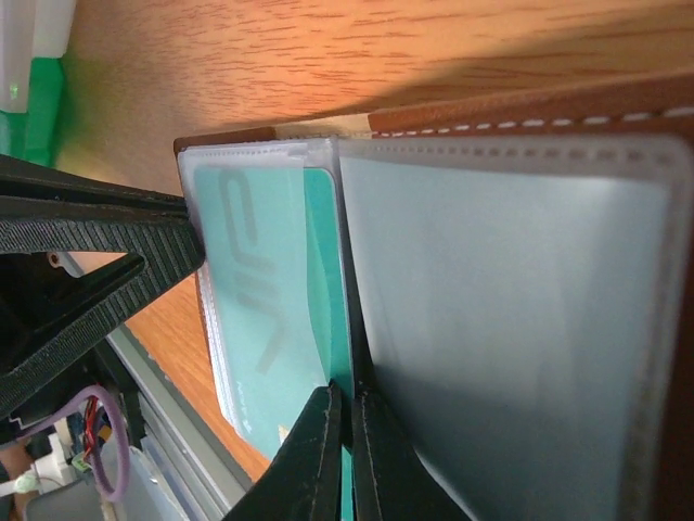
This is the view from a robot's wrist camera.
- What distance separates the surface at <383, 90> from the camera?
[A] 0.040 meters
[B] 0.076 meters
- B
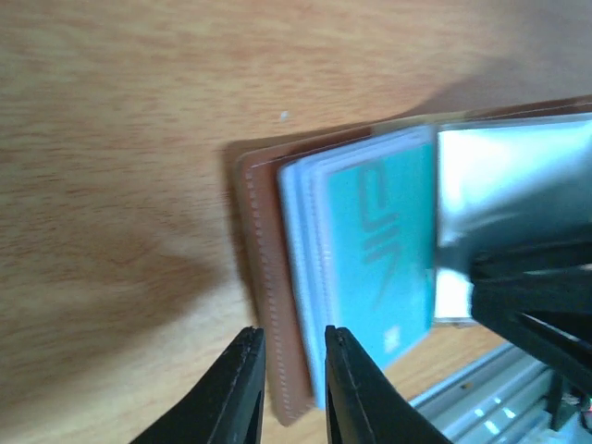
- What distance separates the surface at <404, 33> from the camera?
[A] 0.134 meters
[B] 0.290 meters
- A
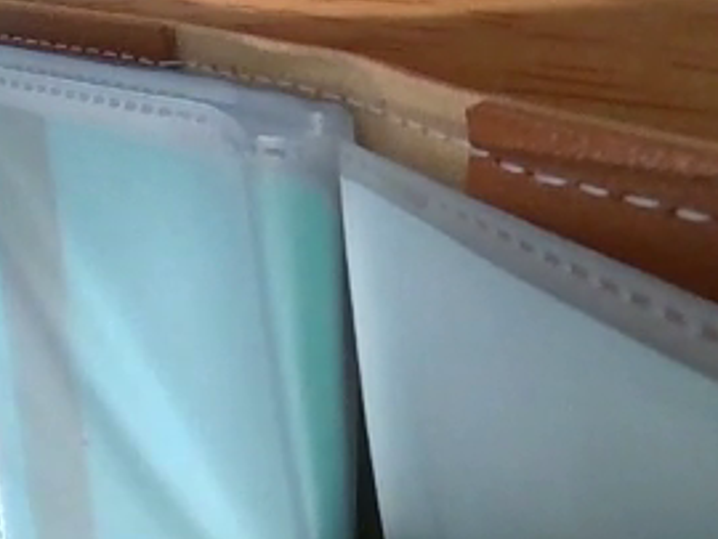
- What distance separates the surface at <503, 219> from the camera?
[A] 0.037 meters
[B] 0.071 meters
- B
